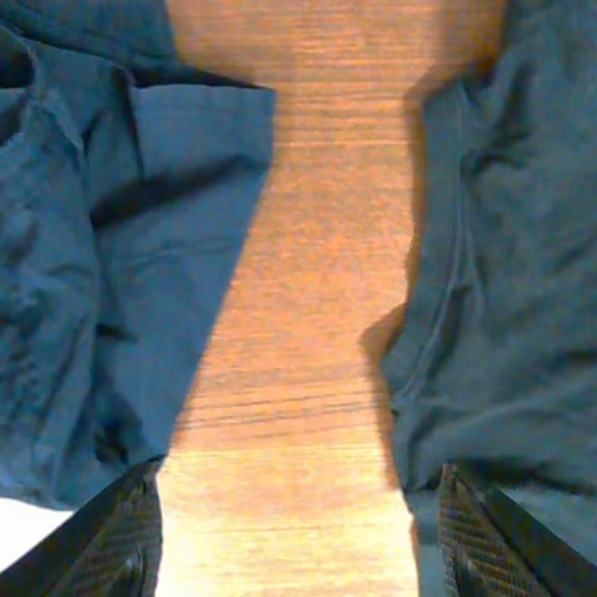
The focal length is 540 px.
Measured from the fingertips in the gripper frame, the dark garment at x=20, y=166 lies 119 mm left, 23 mm up and 157 mm forward.
